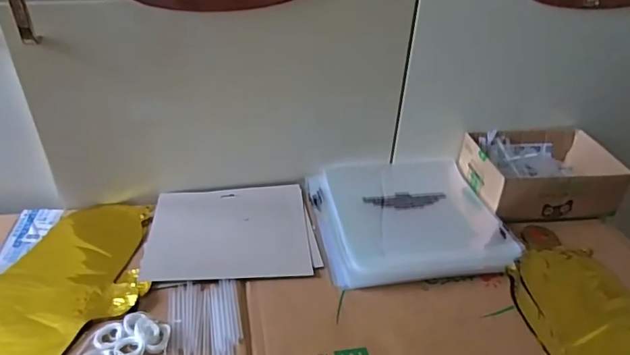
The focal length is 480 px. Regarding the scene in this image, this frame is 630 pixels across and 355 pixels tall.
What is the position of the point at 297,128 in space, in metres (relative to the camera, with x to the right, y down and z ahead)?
(-0.028, -0.076, 0.750)

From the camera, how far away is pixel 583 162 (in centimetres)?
70.8

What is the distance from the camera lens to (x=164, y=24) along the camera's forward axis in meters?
0.654

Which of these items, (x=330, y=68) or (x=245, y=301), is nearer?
(x=245, y=301)

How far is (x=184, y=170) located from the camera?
707 millimetres

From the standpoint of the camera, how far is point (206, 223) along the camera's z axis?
24.17 inches

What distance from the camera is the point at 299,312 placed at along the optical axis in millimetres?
510

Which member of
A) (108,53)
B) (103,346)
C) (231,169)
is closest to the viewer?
(103,346)

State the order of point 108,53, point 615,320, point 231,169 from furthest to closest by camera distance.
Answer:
point 231,169 → point 108,53 → point 615,320

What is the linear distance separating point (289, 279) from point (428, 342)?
165 millimetres

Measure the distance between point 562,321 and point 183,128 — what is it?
21.27 inches

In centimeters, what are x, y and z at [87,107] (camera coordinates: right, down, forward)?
(-29.2, -9.0, 61.7)

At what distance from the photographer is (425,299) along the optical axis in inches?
20.99

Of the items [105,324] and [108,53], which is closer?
[105,324]

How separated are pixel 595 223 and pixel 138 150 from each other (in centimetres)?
63.4

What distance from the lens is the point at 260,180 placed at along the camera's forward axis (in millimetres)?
741

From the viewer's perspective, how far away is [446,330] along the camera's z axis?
49.6 centimetres

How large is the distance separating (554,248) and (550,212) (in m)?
0.053

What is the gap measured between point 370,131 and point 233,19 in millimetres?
262

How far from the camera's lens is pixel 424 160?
2.422 feet

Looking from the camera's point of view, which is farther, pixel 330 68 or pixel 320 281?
pixel 330 68

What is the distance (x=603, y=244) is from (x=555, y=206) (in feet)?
0.245

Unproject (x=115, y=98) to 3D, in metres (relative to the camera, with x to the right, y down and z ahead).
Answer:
(-0.266, -0.105, 0.639)
